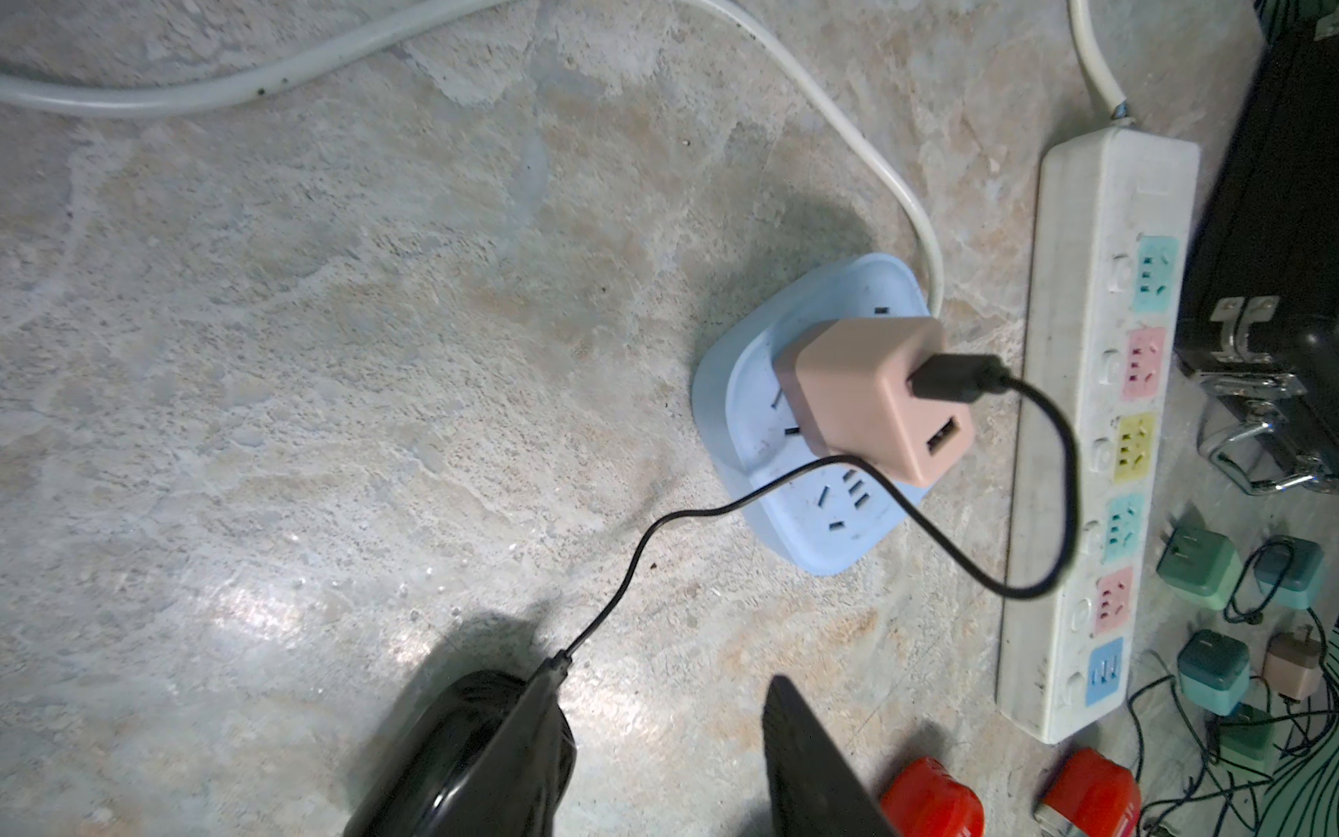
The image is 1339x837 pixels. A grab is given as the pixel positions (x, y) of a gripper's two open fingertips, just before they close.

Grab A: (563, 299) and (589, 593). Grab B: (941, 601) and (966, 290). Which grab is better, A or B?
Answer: B

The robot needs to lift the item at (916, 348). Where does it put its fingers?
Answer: [[899, 601], [972, 301]]

